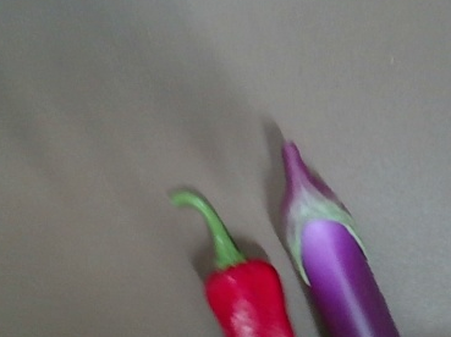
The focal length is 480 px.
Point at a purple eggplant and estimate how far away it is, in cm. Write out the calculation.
Position in the image: (325, 246)
Opposite edges: (310, 292), (369, 268)
Apparent size = √((369 - 310)² + (292 - 268)²) = 64 px
Physical size ≈ 3.3 cm
Distance = focal length × physical size / apparent size = 480 × 3.3 / 64 = 24.8 cm
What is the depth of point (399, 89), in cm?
25.1
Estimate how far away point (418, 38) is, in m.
0.245
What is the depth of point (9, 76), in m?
0.251
